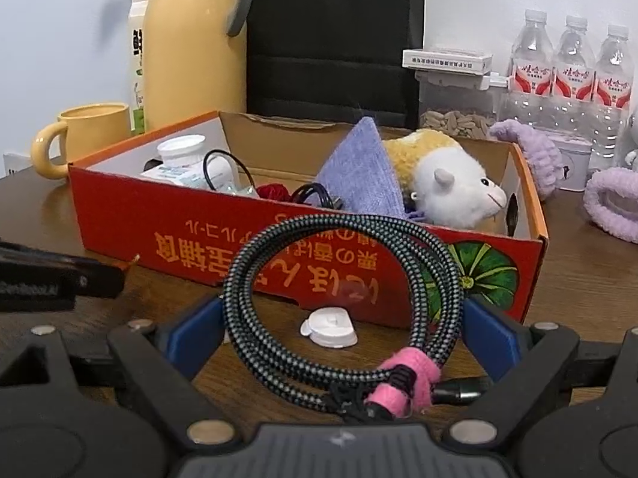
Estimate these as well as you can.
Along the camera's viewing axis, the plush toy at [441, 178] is 10.8 in out.
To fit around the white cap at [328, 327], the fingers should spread 1.1 in.
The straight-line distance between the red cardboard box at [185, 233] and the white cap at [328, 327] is 4.2 in.
